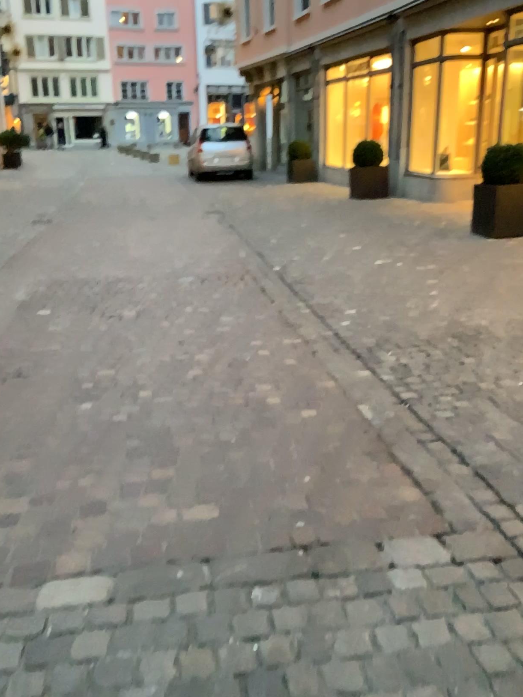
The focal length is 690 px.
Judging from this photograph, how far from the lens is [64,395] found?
3.53 metres

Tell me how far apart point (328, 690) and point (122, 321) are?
363 cm

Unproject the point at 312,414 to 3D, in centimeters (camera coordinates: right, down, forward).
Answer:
(24, 31, 323)

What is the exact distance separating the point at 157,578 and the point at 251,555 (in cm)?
29

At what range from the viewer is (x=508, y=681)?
5.41 feet

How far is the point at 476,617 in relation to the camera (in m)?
1.86

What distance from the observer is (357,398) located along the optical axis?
344 cm

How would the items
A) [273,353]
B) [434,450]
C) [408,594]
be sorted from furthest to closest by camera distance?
[273,353] > [434,450] > [408,594]

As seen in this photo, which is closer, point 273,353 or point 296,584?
point 296,584

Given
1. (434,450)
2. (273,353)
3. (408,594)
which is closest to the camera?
(408,594)

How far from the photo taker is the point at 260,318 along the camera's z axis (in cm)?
496

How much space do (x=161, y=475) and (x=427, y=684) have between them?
134cm

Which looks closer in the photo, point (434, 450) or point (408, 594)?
point (408, 594)

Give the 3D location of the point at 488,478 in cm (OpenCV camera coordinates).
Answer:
(87, 50, 262)

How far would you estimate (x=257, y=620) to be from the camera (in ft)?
6.11

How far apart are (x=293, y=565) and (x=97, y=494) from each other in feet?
2.78

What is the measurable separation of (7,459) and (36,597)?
0.99 meters

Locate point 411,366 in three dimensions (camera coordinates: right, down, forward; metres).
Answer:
(0.85, 0.10, 3.89)

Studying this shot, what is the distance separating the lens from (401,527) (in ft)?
7.54

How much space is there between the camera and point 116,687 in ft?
5.39

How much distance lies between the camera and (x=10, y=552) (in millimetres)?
2203

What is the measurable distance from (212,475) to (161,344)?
1.84 metres
